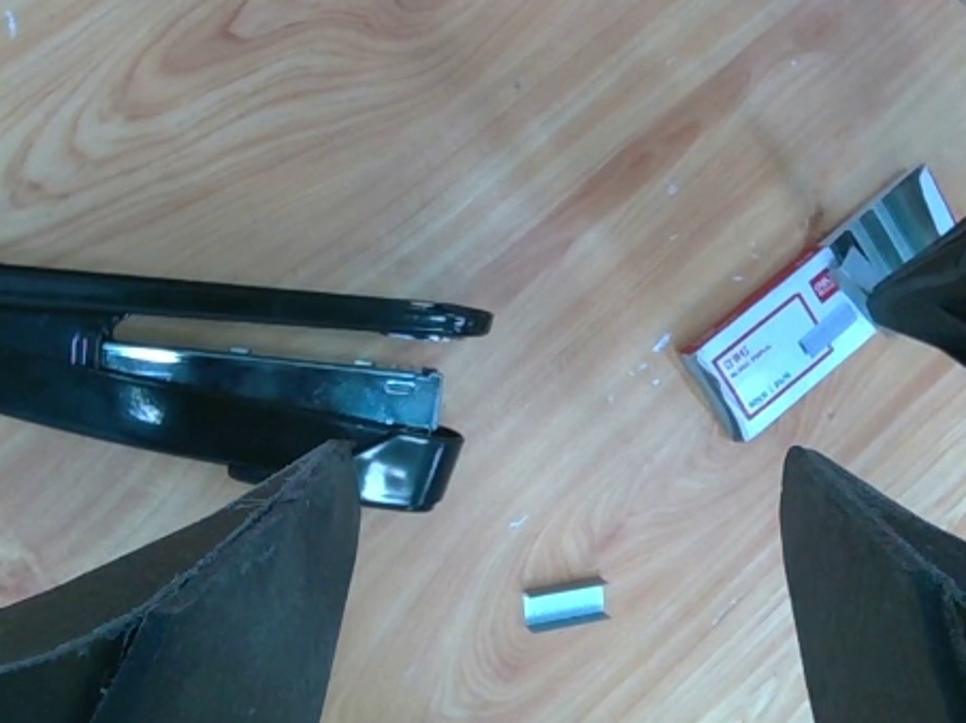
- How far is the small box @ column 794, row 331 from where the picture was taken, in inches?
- 13.0 in.
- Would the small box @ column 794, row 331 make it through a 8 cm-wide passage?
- Yes.
